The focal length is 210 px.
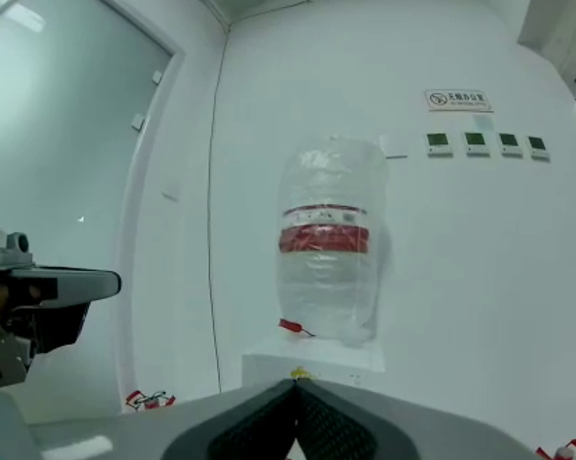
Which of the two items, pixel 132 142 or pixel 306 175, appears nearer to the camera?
pixel 306 175

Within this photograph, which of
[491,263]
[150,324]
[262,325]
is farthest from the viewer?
[150,324]

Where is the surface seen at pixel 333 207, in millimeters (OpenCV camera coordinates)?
(97, -49, 451)

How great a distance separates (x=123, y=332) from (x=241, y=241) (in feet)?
2.103

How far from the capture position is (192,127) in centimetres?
119.1

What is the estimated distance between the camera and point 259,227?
0.815 meters

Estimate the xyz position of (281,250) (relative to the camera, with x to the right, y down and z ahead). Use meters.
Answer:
(-0.015, 0.049, 0.499)

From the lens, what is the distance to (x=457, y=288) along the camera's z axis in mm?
502

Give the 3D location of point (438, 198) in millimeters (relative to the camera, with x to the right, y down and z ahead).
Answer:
(480, -120, 595)

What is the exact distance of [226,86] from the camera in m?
1.208

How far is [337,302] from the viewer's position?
0.406 meters

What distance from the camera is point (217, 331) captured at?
2.531ft

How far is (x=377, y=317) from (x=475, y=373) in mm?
362

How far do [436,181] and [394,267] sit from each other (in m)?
0.324

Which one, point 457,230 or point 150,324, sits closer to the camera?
point 457,230

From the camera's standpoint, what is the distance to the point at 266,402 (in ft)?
0.239

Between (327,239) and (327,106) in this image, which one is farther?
(327,106)

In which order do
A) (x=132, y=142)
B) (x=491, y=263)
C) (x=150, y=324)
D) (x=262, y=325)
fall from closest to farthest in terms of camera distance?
(x=491, y=263) < (x=262, y=325) < (x=150, y=324) < (x=132, y=142)

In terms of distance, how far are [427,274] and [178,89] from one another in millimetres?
1562

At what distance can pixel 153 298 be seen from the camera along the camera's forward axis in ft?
2.759

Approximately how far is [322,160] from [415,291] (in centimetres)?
46.0

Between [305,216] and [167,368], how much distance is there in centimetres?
97.2

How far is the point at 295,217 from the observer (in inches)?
18.89
